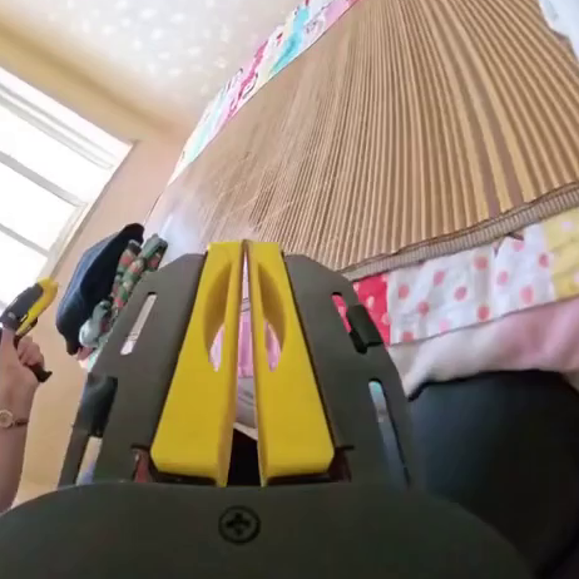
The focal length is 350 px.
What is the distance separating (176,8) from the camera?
4.764 feet

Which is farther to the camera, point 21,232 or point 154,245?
point 21,232

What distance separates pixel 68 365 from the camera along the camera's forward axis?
5.476ft

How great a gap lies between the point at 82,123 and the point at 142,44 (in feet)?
2.315

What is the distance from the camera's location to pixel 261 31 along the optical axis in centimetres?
154.8

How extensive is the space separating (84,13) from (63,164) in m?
1.044

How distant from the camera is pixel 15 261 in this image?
1723mm

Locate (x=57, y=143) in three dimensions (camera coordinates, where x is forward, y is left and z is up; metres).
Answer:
(1.990, 1.628, 1.021)

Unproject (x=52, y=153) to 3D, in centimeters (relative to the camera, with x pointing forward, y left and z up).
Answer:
(195.8, 163.7, 93.2)

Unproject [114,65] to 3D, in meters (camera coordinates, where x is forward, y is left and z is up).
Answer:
(1.833, 1.124, 1.477)

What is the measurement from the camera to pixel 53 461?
152.4cm

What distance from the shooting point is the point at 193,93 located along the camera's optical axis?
1988 mm

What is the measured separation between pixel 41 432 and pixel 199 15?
243.9 cm

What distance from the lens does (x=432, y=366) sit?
239mm

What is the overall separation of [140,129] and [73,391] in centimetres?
179.1

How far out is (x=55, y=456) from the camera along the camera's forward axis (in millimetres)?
1538

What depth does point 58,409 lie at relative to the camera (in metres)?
1.593

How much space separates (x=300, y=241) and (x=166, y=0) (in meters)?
1.905

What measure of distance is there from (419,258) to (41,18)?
2724mm

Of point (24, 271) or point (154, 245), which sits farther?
point (24, 271)
